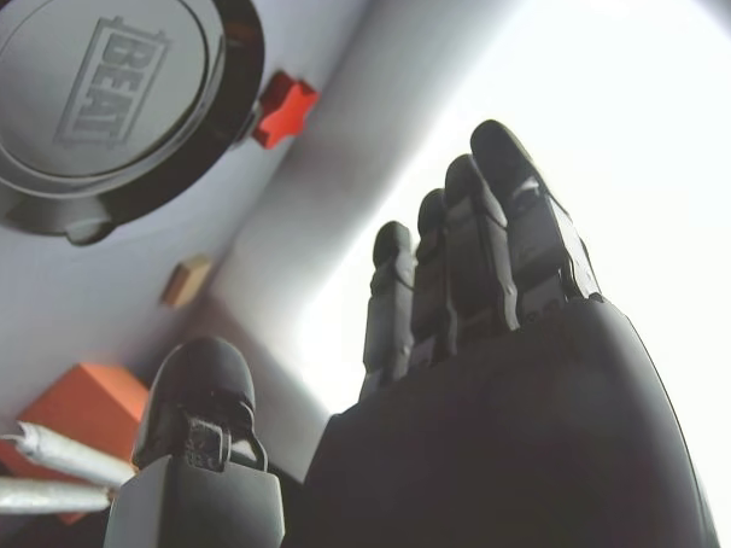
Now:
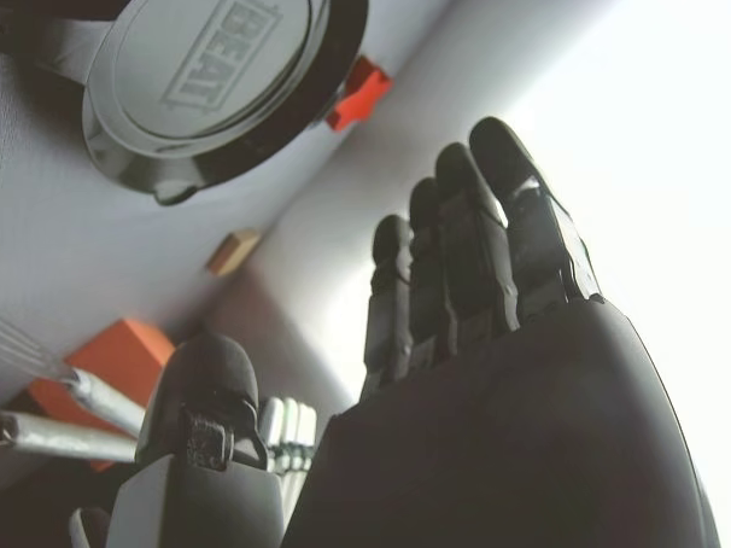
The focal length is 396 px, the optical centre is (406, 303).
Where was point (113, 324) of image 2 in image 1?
[69, 370]
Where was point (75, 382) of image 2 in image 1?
[20, 436]
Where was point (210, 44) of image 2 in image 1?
[95, 78]
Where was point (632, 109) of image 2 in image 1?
[563, 93]
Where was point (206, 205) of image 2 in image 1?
[141, 239]
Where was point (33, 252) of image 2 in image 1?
out of view
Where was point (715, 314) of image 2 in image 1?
[678, 288]
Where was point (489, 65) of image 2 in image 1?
[416, 66]
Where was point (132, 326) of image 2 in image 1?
[90, 370]
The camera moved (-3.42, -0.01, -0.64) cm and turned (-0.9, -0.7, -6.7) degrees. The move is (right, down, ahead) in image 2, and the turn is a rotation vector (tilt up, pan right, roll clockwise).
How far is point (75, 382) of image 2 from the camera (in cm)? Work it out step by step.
In image 1: (20, 436)
Lens distortion: too large to triangulate
Depth by eye ~ 25.5 cm
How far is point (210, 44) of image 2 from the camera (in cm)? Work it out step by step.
In image 1: (95, 78)
Lens distortion: small
Without the rotation = (95, 78) rotated by (0.9, 0.7, 6.7) degrees = (128, 37)
Disparity in x = 128 - 210 = -82 px
Pixels from centre = 128 - 406 = -278 px
Depth = (focal length * move right - pixels from centre * move ahead) / disparity = (396 * (-3.42) - (-278) * (-0.64)) / (-82) = (-1354.32 - 177.92) / (-82) = -1532.24 / (-82) = 18.7 cm
